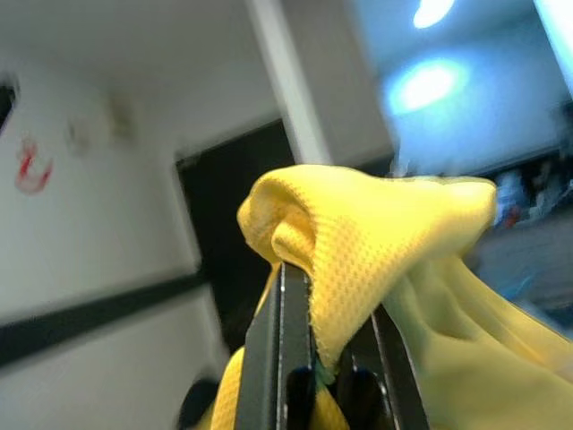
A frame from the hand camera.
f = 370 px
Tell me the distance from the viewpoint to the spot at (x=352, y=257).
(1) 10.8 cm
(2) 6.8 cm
2

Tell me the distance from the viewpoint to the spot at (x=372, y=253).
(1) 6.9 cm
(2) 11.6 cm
1

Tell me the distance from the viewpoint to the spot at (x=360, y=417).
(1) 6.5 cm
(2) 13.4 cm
1

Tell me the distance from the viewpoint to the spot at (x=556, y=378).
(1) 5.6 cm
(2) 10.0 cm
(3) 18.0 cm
2

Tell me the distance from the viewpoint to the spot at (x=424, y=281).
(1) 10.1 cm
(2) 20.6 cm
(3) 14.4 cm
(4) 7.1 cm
1

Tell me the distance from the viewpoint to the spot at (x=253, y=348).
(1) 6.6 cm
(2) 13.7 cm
1

